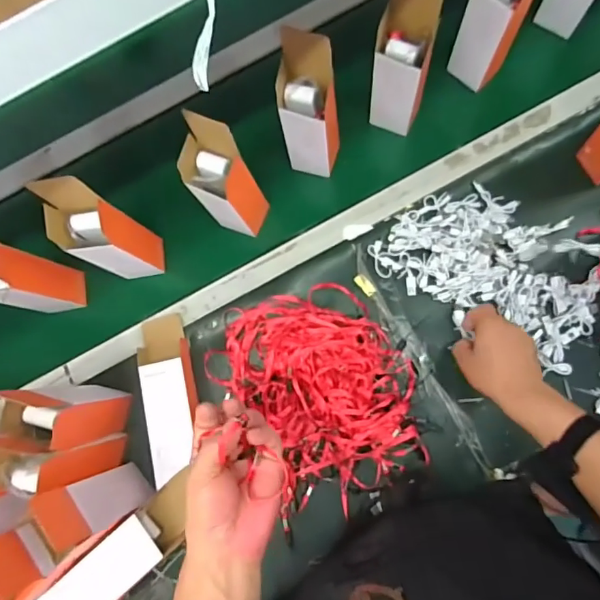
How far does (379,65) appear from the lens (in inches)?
24.78

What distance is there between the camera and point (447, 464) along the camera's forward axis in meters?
0.69

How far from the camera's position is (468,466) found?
2.223 feet

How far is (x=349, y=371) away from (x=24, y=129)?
87.9cm

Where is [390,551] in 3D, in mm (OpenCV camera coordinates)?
(76, 210, 405)

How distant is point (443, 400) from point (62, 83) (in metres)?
1.01

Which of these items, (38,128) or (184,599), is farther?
(38,128)

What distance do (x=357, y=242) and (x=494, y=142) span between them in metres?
0.27

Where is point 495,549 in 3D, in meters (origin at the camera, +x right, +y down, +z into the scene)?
(0.158, 0.200, 0.388)

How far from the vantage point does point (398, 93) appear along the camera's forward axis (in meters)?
0.66

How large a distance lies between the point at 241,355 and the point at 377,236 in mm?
277

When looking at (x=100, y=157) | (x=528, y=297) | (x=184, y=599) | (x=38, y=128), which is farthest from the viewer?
(x=38, y=128)

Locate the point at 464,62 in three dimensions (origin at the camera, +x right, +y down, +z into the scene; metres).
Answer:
(0.252, -0.364, 0.726)

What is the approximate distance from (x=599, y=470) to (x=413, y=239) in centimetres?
39.3

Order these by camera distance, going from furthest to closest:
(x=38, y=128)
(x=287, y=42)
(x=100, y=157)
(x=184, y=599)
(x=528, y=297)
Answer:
(x=38, y=128) > (x=100, y=157) > (x=528, y=297) > (x=287, y=42) > (x=184, y=599)

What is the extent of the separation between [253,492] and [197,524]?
0.05m

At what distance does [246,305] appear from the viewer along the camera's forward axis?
74.0cm

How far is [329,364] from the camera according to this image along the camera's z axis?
699mm

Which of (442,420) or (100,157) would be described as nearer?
(442,420)

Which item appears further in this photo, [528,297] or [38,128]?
[38,128]

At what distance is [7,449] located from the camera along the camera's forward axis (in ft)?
1.84

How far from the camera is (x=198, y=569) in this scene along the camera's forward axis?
39.3 centimetres

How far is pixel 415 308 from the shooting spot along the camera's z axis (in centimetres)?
72.3
